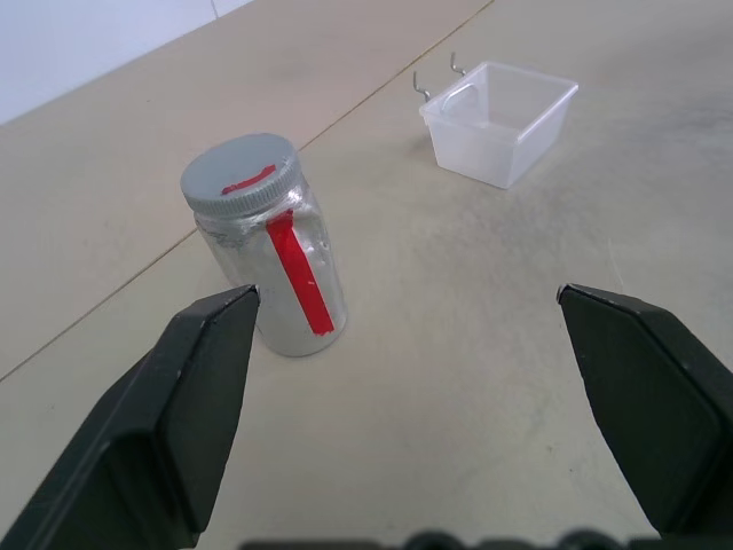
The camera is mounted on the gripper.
Input: Identify whichever of the spot at pixel (179, 325) and the spot at pixel (205, 173) lies farther from the camera.
Output: The spot at pixel (205, 173) is deeper.
Input: Roughly how far is the spot at pixel (179, 325) from the spot at pixel (636, 422) in the actual scene? (Unit: centimetres) No need to be exact.
Output: I'd say 8 cm.
Input: What's the range from the camera to the spot at pixel (676, 512)? (Unit: centimetres) No need to be exact.
Output: Maybe 7 cm.
Input: Depth estimate for the spot at pixel (387, 352), please. (Unit: centimetres) No need to be exact.
Output: Somewhere near 24 cm.
